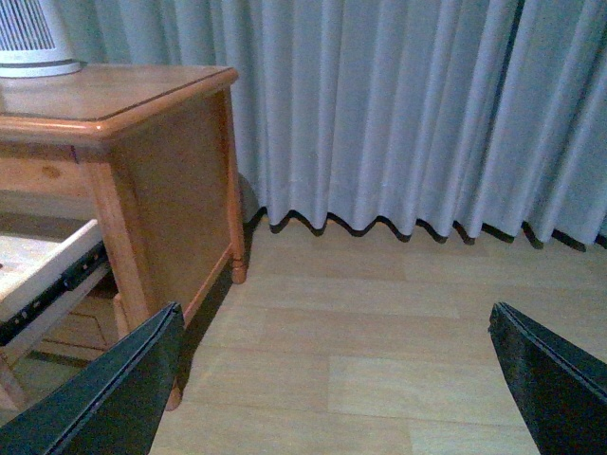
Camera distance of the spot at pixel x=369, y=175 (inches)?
About 40.1 inches
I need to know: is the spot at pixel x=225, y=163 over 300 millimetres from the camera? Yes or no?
Yes
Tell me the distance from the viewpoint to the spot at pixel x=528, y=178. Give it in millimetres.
About 985 millimetres
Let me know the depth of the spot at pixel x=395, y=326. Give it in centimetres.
About 83.4 centimetres
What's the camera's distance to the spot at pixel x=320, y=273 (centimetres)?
About 99.2 centimetres
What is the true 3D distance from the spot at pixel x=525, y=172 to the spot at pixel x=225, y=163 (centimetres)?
About 77.5 centimetres
